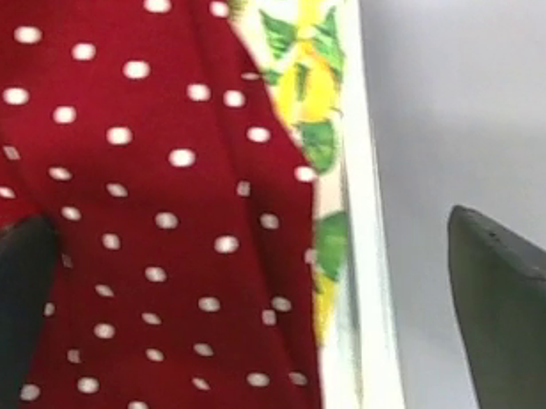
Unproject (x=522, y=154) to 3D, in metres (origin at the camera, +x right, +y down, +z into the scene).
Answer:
(0.069, -0.014, 0.193)

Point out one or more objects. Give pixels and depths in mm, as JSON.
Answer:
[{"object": "cream skirt", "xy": [296, 45], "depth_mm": 193}]

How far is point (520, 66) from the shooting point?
0.623ft

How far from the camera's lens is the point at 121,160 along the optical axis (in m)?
0.14

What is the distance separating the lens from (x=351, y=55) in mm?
269

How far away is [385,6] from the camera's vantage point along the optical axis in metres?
0.25

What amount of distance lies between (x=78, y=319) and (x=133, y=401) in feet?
0.07

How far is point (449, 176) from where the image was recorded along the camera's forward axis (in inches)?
9.08

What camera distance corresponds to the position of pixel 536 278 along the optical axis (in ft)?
0.34

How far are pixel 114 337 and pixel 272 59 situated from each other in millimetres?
81

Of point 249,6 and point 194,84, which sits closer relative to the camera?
point 194,84

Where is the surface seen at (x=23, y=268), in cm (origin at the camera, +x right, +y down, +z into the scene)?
(-4.7, 1.2, 13.3)

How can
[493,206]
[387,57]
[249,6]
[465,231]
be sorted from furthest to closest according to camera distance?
[387,57] > [493,206] > [249,6] > [465,231]

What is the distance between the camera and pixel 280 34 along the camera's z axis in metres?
0.19

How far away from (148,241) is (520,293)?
0.254 ft

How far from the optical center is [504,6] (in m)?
0.19

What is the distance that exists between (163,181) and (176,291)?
0.03m

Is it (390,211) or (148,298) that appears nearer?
(148,298)
